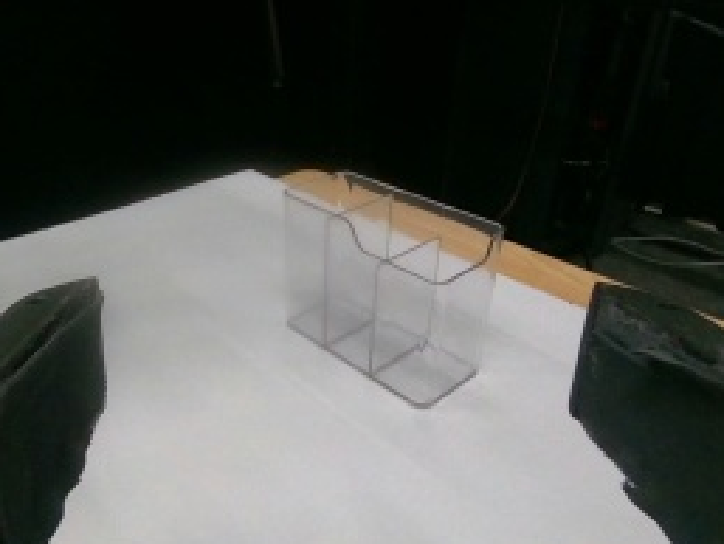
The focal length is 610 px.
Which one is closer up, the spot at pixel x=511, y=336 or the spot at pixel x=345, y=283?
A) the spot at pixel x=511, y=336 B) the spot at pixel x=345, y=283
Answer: B
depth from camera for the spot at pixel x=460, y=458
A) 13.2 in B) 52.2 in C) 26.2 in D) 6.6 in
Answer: A
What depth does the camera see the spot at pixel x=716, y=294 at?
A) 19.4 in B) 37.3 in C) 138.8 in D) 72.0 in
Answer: D
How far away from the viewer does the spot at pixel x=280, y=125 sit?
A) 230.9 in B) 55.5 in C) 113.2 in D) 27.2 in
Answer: B
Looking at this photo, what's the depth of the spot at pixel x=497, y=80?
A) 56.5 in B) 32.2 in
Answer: A
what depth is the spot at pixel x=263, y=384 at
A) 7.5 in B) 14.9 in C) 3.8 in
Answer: B
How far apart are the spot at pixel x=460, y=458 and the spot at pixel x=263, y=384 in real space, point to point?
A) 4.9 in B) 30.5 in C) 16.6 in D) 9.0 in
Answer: A
